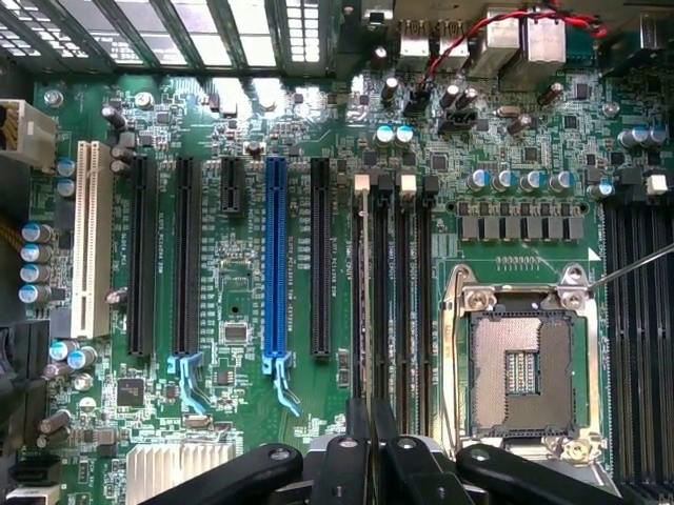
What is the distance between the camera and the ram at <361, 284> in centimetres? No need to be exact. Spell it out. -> twenty centimetres
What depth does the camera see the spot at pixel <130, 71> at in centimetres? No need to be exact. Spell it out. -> twenty centimetres
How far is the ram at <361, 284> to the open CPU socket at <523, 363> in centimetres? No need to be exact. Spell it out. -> nine centimetres
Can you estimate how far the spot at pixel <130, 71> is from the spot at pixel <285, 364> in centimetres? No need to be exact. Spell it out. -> sixteen centimetres
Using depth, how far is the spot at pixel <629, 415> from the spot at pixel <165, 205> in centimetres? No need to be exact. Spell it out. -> twenty-four centimetres
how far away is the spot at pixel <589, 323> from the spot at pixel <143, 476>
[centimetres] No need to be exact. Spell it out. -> twenty-two centimetres
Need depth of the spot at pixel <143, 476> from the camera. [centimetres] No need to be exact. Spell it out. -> eighteen centimetres
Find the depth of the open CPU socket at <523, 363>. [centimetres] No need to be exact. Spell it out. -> twenty centimetres
